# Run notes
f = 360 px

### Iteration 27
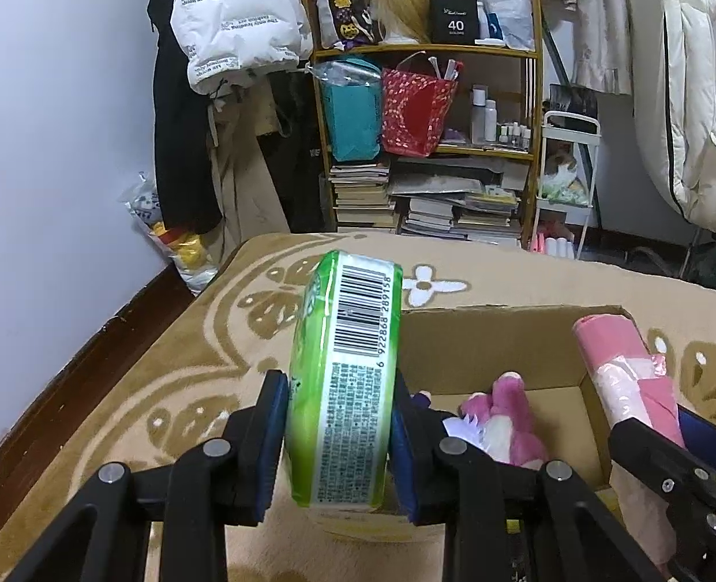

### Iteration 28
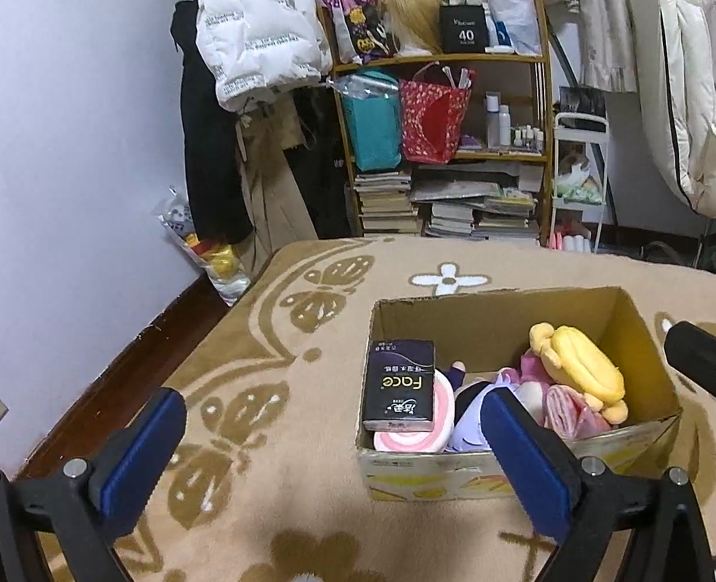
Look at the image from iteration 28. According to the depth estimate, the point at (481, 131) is 1092 millimeters from the camera.
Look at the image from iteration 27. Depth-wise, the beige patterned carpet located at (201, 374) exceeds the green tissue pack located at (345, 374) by 284 millimeters.
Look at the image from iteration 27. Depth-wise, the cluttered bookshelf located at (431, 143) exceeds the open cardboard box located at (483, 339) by 691 millimeters.
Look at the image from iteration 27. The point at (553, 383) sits 301 millimeters from the camera.
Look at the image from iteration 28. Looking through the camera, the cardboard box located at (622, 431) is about 173 millimeters away.
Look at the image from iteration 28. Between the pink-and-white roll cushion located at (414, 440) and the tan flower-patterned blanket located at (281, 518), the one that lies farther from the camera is the tan flower-patterned blanket.
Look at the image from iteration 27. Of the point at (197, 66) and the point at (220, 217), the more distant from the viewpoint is the point at (220, 217).
